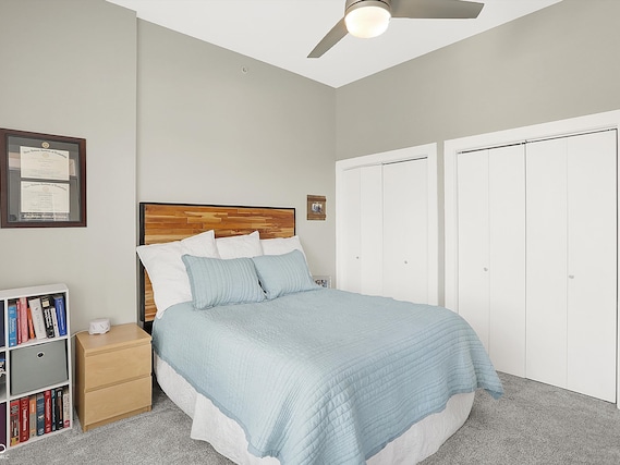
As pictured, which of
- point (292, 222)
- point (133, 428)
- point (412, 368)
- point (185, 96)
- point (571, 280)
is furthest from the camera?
point (292, 222)

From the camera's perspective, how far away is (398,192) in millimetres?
3863

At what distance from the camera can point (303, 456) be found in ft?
4.45

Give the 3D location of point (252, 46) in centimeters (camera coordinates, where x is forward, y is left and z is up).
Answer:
(342, 53, 174)

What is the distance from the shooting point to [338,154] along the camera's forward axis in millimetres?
4490

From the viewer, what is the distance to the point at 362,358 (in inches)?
65.3

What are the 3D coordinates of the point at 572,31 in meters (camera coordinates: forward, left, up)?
(2.65, -1.96, 1.50)

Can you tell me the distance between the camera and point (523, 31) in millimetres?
2902

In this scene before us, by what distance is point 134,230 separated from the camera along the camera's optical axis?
9.47ft

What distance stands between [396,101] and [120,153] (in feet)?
8.80

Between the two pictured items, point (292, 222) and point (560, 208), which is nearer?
point (560, 208)

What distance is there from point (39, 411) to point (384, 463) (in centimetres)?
203

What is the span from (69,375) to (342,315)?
1738 millimetres

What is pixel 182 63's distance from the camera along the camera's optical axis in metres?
3.20

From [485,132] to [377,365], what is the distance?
2.44 metres

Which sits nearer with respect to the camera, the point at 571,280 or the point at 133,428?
the point at 133,428

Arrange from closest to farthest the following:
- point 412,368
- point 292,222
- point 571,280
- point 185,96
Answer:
point 412,368 → point 571,280 → point 185,96 → point 292,222

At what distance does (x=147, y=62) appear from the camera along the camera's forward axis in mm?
3018

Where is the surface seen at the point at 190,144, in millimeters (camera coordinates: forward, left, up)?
(3258, 1053, 778)

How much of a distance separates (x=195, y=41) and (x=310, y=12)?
1.11 meters

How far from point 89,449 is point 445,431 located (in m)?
2.02

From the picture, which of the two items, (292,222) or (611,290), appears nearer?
(611,290)

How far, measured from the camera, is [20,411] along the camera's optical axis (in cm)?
217
